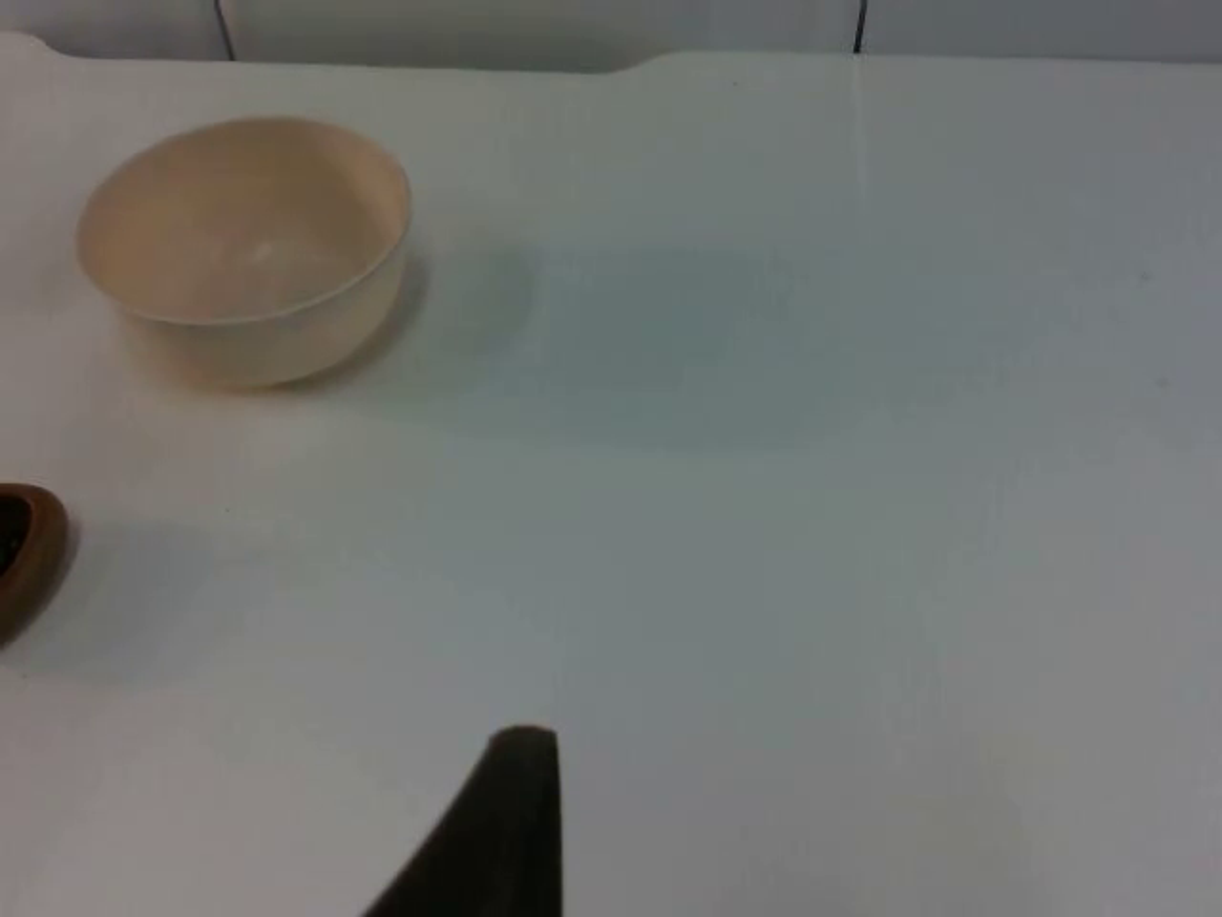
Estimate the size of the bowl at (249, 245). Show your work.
Real span ~ 14.2 cm
Edge pixels: (143, 151), (380, 323)
Span in the image = sqrt((380 - 143)**2 + (323 - 151)**2) = 293 px
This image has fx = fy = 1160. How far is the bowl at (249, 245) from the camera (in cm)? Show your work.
Depth = focal length * real span / span in the image = 1160 * 14.2 / 293 = 56.2 cm
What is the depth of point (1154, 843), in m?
0.39
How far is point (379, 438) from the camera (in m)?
0.52
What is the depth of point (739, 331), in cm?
56.2
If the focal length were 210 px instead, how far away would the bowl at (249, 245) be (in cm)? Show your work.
Depth = focal length * real span / span in the image = 210 * 14.2 / 293 = 10.2 cm
